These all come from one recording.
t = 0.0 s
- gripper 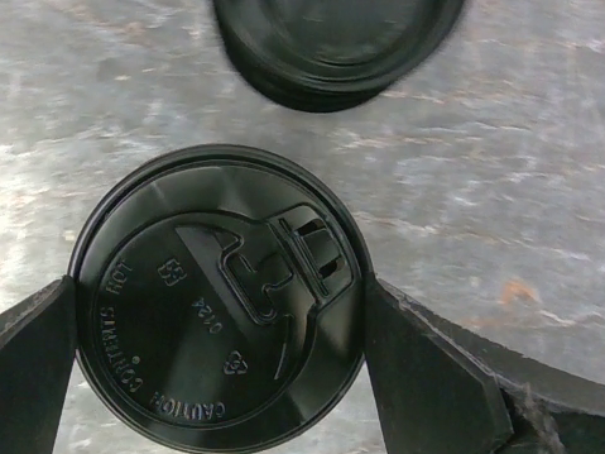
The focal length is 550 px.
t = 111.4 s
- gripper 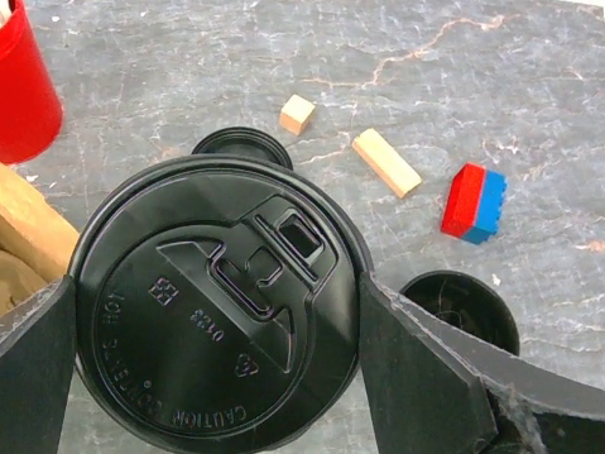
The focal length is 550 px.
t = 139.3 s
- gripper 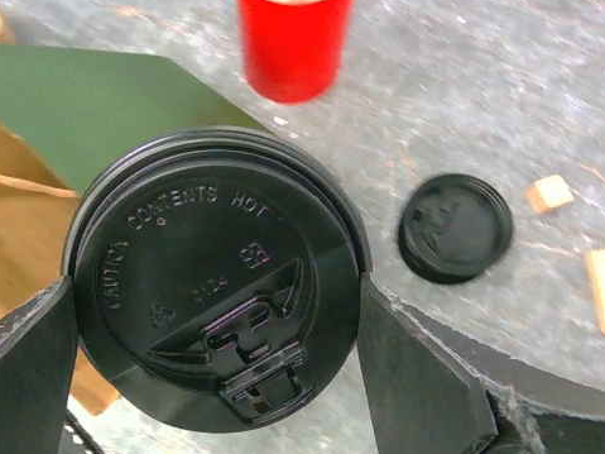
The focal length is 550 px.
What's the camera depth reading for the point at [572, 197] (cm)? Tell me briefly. About 57.0cm.
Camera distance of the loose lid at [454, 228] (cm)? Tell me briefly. About 50.5cm from the camera.
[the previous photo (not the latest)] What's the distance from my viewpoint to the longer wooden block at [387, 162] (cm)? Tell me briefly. Estimated at 55.2cm.
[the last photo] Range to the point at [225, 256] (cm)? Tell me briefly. Somewhere near 14.1cm.
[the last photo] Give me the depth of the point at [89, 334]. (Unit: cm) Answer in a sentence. The camera is 13.9cm from the point at [89, 334].
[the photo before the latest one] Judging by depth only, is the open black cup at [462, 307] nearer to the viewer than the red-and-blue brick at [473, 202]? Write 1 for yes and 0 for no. 1
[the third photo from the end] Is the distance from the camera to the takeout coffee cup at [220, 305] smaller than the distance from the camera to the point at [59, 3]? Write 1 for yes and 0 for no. 1
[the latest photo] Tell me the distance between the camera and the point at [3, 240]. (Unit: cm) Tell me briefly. 36.0cm.
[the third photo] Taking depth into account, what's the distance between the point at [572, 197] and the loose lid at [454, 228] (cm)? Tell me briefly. Around 14.6cm.
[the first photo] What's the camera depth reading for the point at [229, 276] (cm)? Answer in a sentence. I'd estimate 14.3cm.
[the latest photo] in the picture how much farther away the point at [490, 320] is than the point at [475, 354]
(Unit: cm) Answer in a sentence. My estimate is 43.2cm.
